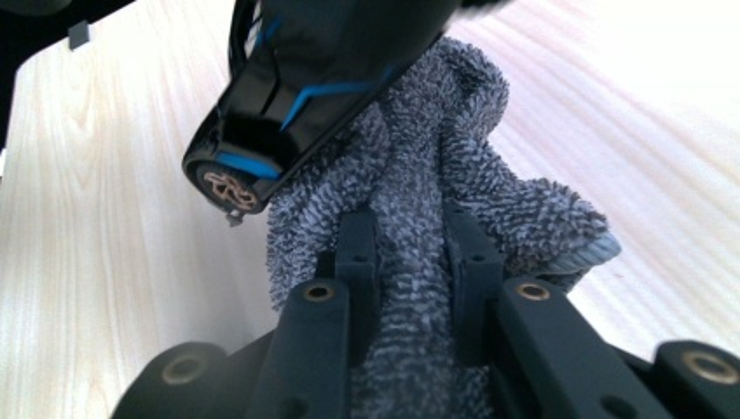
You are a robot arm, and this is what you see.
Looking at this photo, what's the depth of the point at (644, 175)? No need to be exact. 17 centimetres
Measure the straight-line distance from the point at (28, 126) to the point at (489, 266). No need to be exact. 41 centimetres
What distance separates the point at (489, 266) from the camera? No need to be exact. 7 centimetres
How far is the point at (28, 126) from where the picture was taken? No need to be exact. 33 centimetres
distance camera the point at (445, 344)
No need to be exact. 8 centimetres
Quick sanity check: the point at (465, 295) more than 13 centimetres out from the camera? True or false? false
